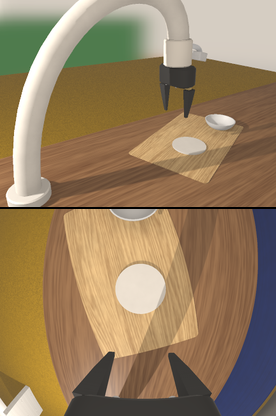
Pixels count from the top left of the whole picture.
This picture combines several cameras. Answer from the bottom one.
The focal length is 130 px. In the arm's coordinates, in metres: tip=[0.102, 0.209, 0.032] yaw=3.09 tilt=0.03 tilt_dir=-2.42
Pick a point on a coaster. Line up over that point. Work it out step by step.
Coaster: pixel (140, 289)
Going straight down, the gripper lands at: (139, 322)
Gap right in the picture ~ -0.001 m
Gap up in the picture ~ 0.071 m
Picture right, in the arm's axes = (cos(yaw), sin(yaw)) = (cos(3.09), sin(3.09)) = (-0.999, 0.052)
Picture up, in the arm's axes = (-sin(yaw), cos(yaw)) = (-0.052, -0.999)
Move = gap right * picture right + gap up * picture up = -0.001 * (-0.999, 0.052) + 0.071 * (-0.052, -0.999) = (-0.003, -0.071) m
Target = tip + move = (0.102, 0.209) + (-0.003, -0.071) = (0.099, 0.138) m
Length of the move = sqrt((-0.003)**2 + (-0.071)**2) = 0.071 m
Lined up already (within 0.02 m)? 0.071 >= 0.02, so no
